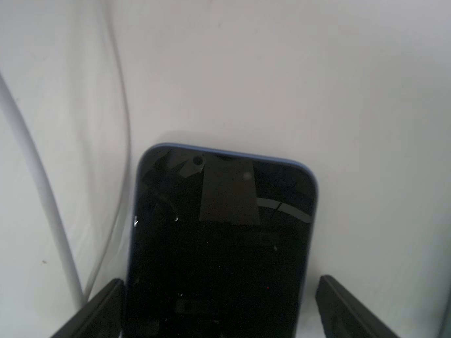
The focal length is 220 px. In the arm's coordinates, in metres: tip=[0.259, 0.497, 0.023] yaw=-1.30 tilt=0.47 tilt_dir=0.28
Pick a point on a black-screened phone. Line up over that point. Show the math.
Black-screened phone: at (222, 245)
Where the gripper would land: (221, 290)
Offset right in the picture: about -0.001 m
Offset up in the picture: about 0.020 m
Picture right, in the arm's axes = (cos(yaw), sin(yaw)) = (cos(-1.30), sin(-1.30)) = (0.267, -0.964)
Picture up, in the arm's axes = (-sin(yaw), cos(yaw)) = (0.964, 0.267)
Move = offset right * picture right + offset up * picture up = -0.001 * (0.267, -0.964) + 0.020 * (0.964, 0.267) = (0.019, 0.006) m
New position = tip + move = (0.259, 0.497) + (0.019, 0.006) = (0.278, 0.503) m
Length of the move = sqrt(0.019^2 + 0.006^2) = 0.01992 m
Lined up to begin with (within 0.02 m)? 0.01992 < 0.02, so yes
